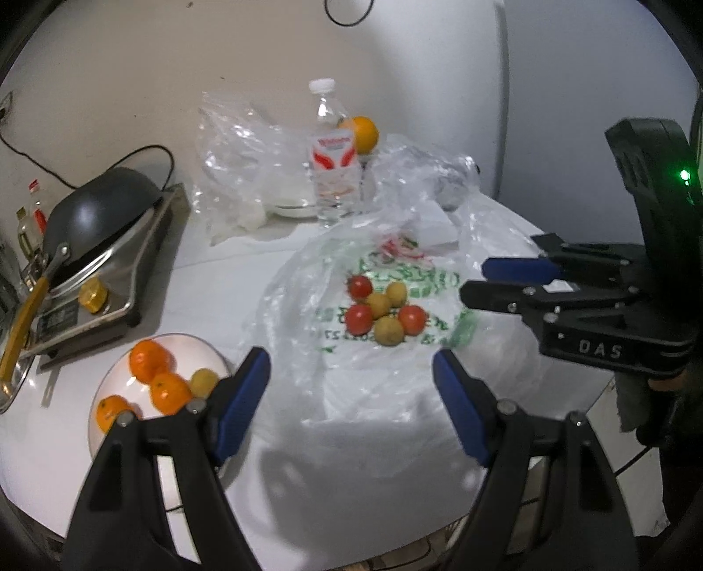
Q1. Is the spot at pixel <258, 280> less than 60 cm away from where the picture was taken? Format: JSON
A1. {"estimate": true}

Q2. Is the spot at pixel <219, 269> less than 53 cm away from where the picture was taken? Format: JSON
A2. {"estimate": true}

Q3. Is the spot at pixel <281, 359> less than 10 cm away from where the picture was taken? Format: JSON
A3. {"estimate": false}

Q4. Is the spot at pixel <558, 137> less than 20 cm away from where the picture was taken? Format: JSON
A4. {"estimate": false}

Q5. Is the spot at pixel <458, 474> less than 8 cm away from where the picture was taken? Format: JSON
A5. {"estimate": false}

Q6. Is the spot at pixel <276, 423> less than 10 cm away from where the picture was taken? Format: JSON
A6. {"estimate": false}

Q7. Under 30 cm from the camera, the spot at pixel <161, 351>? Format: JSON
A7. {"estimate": true}

